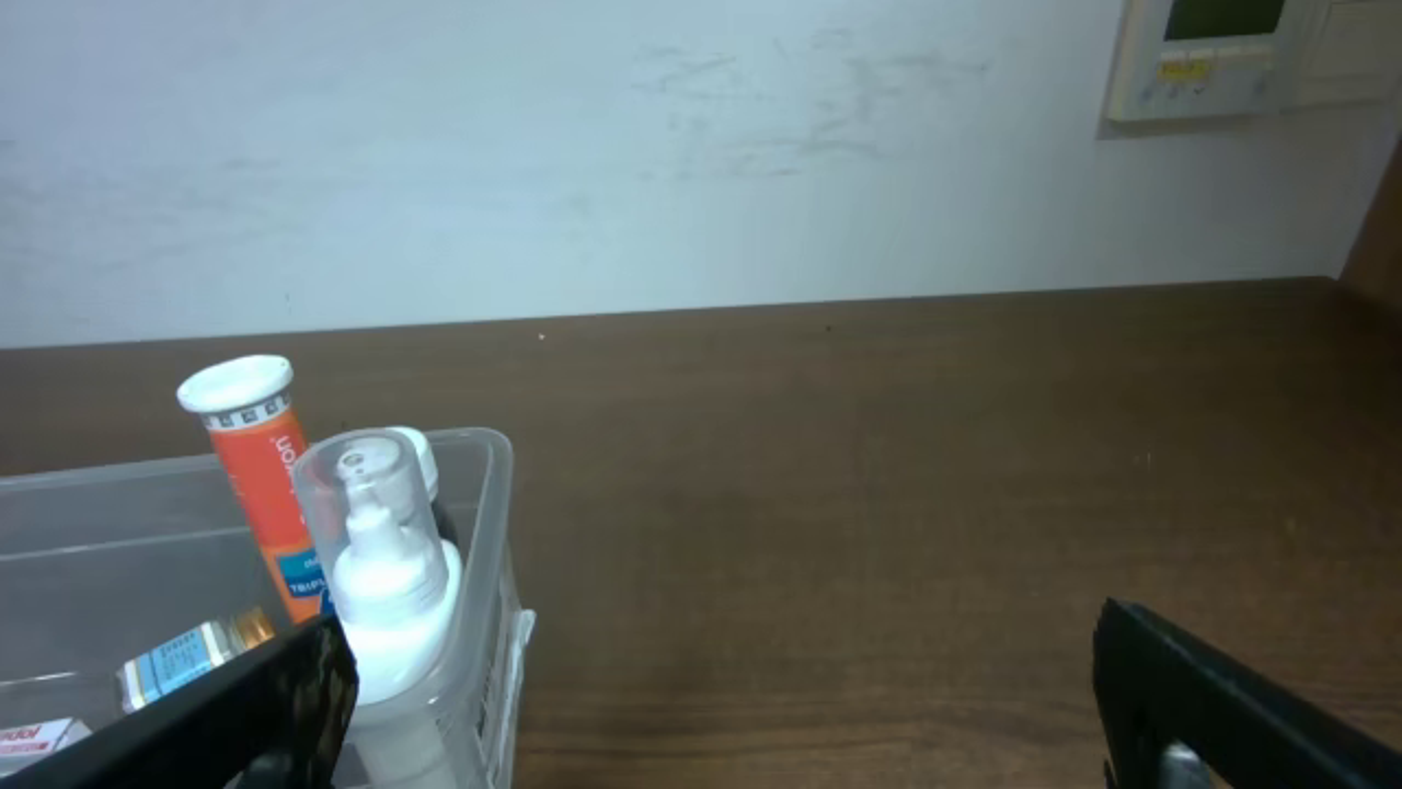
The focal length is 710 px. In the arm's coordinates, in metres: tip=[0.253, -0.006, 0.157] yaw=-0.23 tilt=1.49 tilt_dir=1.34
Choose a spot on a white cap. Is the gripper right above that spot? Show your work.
White cap: at (246, 380)
Going straight down, the gripper lands: below the picture
Gap right in the picture ≈ -0.154 m
Gap up in the picture ≈ 0.143 m
Picture right, in the arm's axes = (cos(yaw), sin(yaw)) = (cos(-0.23), sin(-0.23)) = (0.974, -0.228)
Picture up, in the arm's axes = (-sin(yaw), cos(yaw)) = (0.228, 0.974)
Move = gap right × picture right + gap up × picture up = -0.154 × (0.974, -0.228) + 0.143 × (0.228, 0.974) = (-0.117, 0.174) m
Goal = tip + move = (0.253, -0.006) + (-0.117, 0.174) = (0.136, 0.168) m
Distance to move = √((-0.117)² + 0.174²) = 0.210 m
Lined up (within 0.02 m)? 0.210 ≥ 0.02, so no
